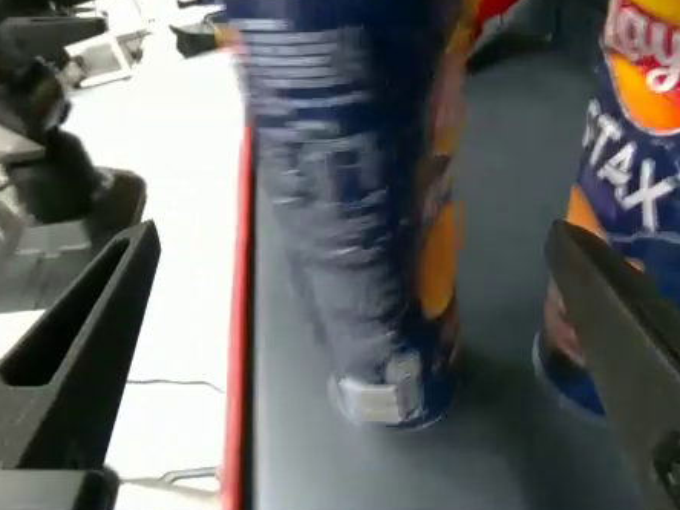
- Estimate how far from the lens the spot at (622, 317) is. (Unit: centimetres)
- Somewhere near 9.7 cm.
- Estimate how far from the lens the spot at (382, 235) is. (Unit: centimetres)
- Somewhere near 14.9 cm.
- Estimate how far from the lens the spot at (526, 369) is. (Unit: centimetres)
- Somewhere near 25.1 cm.
